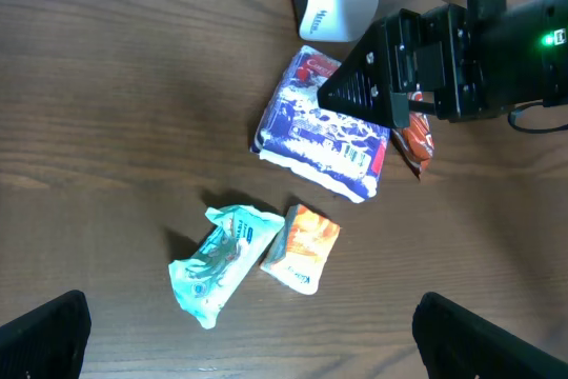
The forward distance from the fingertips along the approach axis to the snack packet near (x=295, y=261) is 186 mm.
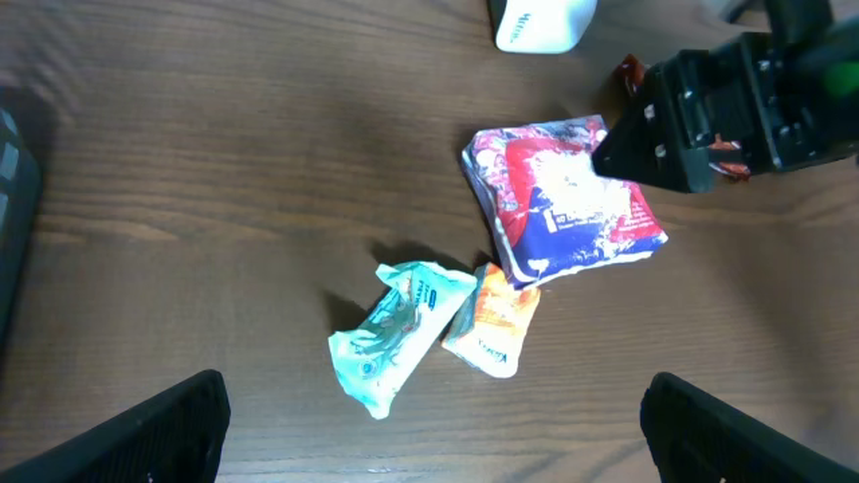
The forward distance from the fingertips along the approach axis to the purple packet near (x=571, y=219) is 229 mm.
